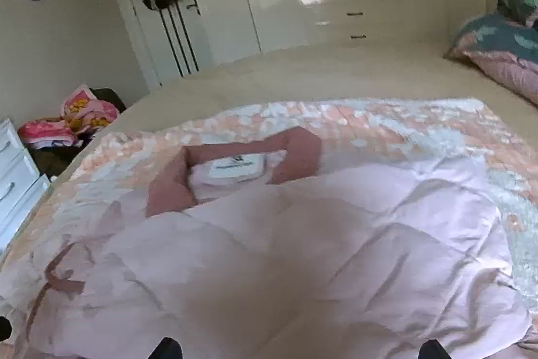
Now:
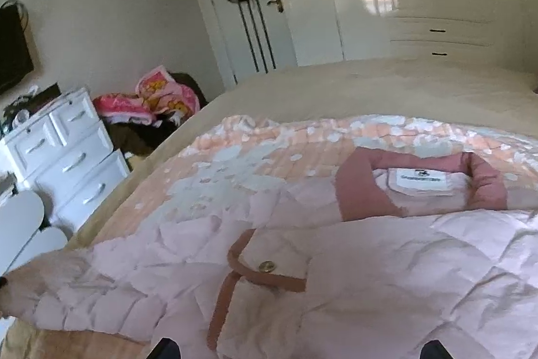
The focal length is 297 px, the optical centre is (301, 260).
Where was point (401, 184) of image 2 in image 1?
[213, 176]
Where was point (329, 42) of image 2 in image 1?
[245, 39]
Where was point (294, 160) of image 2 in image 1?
[148, 169]
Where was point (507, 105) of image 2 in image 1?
[398, 72]
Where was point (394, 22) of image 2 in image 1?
[310, 11]
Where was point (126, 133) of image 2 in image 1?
[50, 157]
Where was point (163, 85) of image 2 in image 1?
[86, 103]
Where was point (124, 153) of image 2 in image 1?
[50, 178]
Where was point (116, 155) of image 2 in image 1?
[42, 181]
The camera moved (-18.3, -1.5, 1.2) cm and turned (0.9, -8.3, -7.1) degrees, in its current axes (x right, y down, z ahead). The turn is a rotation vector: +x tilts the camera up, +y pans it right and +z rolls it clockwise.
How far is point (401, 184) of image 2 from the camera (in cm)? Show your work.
Same point in image 1: (213, 176)
Lens distortion: too large to triangulate
Depth by eye ~ 37.3 cm
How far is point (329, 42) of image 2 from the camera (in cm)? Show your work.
Same point in image 1: (245, 39)
Lens distortion: too large to triangulate
Depth by eye ~ 193.6 cm
